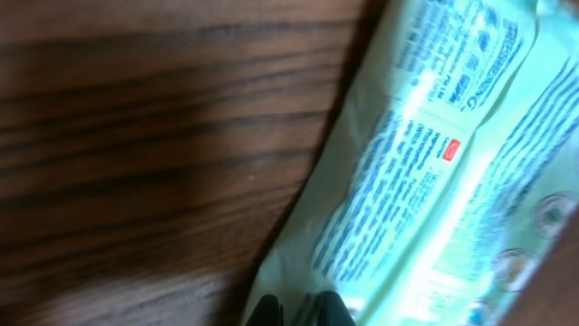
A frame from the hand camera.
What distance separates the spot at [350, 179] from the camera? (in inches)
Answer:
About 3.7 inches from the camera.
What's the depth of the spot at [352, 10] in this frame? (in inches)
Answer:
Somewhere near 3.9 inches.
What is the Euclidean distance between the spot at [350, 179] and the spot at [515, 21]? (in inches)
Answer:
Estimated: 2.1 inches.
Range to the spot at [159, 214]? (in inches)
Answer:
About 3.7 inches.
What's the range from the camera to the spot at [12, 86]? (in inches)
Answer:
Roughly 3.1 inches from the viewpoint.
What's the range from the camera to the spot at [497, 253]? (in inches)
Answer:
Looks like 4.4 inches.
